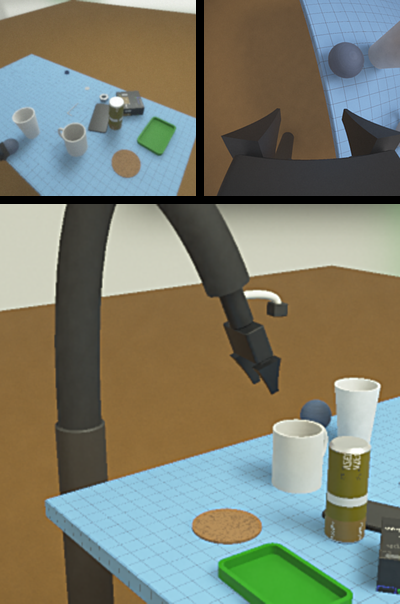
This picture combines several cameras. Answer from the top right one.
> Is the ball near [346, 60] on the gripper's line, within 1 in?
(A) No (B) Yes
A
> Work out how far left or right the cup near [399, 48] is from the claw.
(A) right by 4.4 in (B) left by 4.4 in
A
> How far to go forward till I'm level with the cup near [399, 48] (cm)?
1.6 cm
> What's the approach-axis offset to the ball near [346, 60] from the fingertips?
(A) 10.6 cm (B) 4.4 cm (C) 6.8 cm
B
